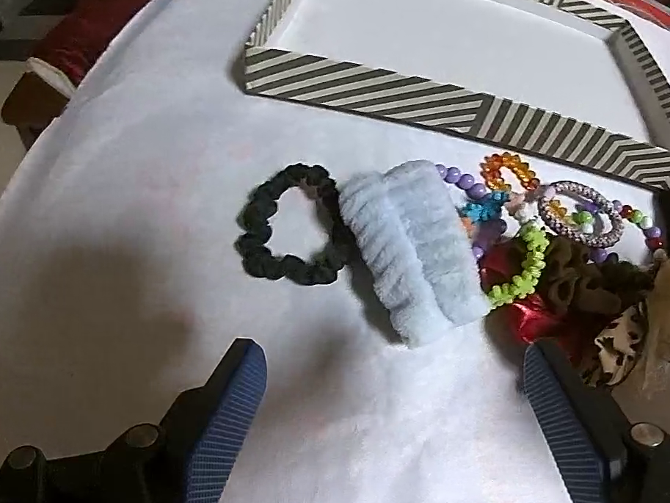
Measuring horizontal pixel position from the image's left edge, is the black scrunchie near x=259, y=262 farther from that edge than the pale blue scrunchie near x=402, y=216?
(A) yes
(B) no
B
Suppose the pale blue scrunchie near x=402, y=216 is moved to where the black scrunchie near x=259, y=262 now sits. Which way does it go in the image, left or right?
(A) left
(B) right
A
